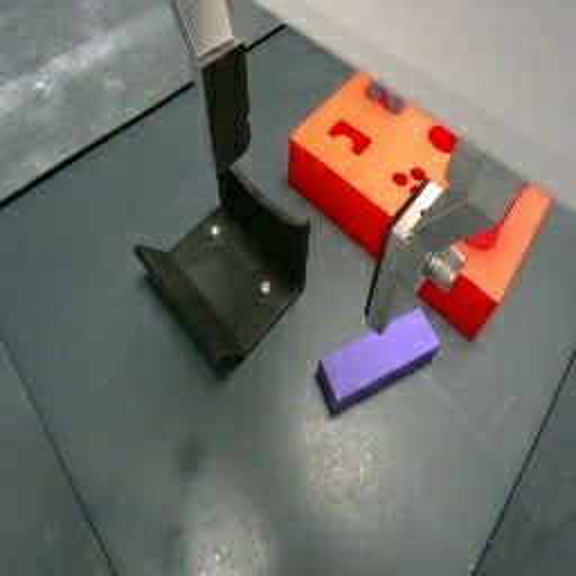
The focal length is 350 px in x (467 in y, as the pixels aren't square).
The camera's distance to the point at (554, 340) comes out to 12.7 inches.
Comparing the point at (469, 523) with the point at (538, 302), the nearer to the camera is the point at (469, 523).
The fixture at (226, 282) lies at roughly 13.3 inches from the camera.
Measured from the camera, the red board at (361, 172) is 13.6 inches away.
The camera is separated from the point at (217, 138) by 7.0 inches.
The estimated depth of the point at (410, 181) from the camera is 13.4 inches.
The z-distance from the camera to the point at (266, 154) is 16.9 inches.
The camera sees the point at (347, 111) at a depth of 15.3 inches.
